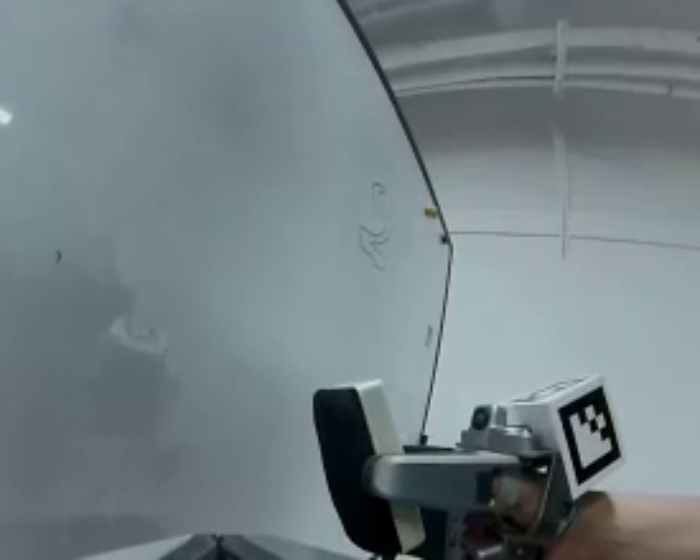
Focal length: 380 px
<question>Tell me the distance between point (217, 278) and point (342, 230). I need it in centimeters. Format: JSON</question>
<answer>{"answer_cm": 25}</answer>
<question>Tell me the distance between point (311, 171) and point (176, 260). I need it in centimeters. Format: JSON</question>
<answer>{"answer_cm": 23}</answer>
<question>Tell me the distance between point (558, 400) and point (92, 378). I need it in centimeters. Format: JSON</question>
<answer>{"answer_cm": 30}</answer>
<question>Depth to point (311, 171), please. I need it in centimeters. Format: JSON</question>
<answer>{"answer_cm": 45}</answer>
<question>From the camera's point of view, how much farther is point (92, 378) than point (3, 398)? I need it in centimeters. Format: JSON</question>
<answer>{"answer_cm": 5}</answer>
